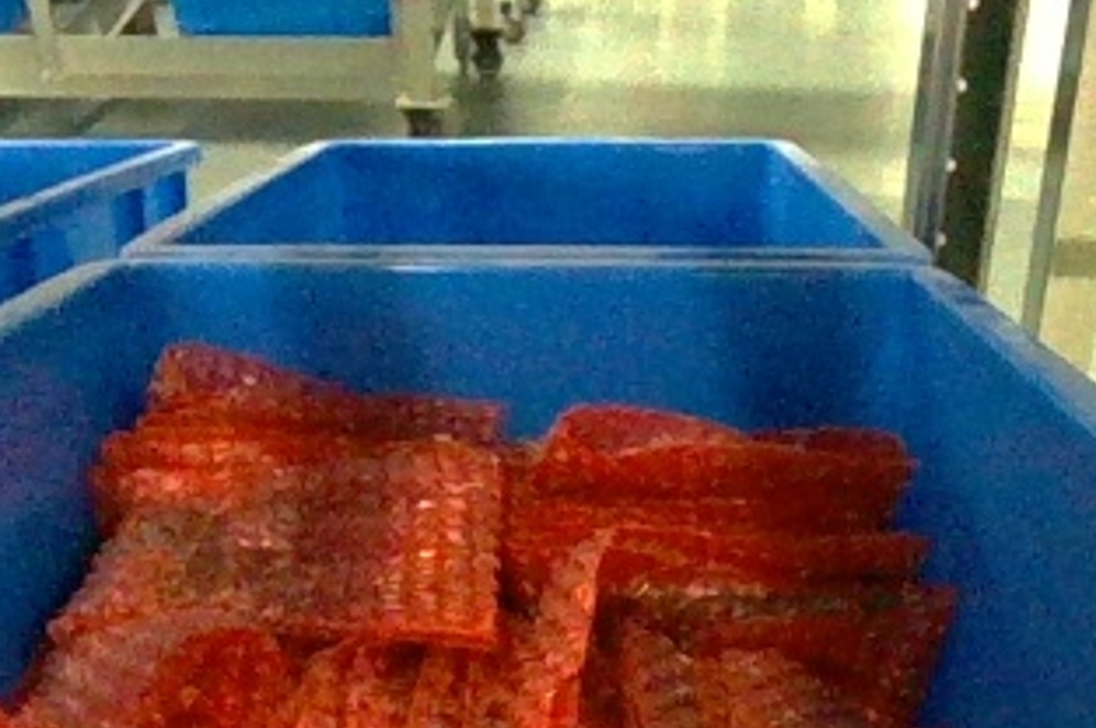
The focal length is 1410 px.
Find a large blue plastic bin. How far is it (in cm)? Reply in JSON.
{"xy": [646, 197], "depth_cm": 100.0}
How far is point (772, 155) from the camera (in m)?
0.994
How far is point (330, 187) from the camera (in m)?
0.959
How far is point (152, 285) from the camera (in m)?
0.570
